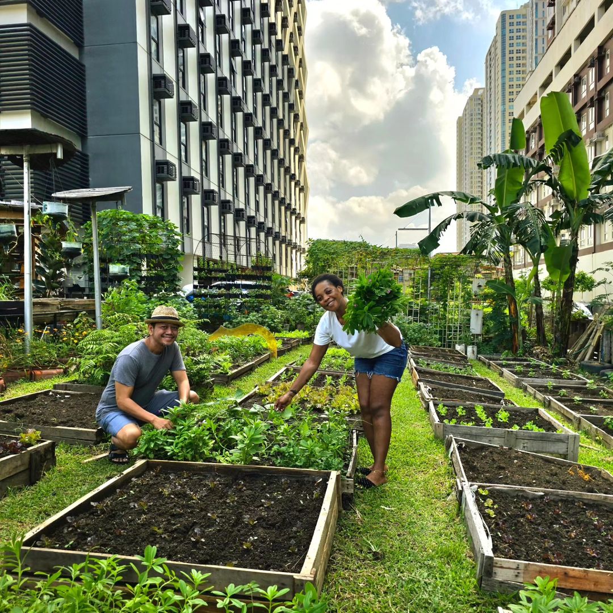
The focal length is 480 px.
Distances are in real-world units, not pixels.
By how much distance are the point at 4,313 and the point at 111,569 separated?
7.29 meters

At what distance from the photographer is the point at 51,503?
352cm

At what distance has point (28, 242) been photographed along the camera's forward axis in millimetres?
7730

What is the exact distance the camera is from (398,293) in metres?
3.46

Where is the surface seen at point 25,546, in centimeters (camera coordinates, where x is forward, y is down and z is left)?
(242, 122, 142)

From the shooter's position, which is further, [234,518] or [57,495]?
[57,495]

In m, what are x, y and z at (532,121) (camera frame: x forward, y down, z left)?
(37.72, -14.64, -17.83)

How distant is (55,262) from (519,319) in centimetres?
1038

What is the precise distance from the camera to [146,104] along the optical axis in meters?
17.2

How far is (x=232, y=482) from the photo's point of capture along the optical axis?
10.9ft

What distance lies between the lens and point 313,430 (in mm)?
3957

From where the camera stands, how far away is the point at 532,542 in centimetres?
288

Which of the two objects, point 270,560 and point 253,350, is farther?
point 253,350

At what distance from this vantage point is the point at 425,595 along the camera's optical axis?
8.67 feet

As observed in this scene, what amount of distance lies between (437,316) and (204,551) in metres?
11.9

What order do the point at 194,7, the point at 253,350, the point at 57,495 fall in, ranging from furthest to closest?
the point at 194,7
the point at 253,350
the point at 57,495

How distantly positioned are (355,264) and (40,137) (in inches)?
366

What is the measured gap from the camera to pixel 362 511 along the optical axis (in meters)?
3.56

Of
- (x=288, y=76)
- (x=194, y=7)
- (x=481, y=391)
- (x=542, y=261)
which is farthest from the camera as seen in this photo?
(x=288, y=76)

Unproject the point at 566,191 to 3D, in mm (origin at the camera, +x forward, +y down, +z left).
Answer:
(10312, -2483, -5609)

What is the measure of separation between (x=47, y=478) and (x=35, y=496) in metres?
0.29

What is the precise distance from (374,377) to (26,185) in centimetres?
676

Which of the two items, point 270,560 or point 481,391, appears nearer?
point 270,560
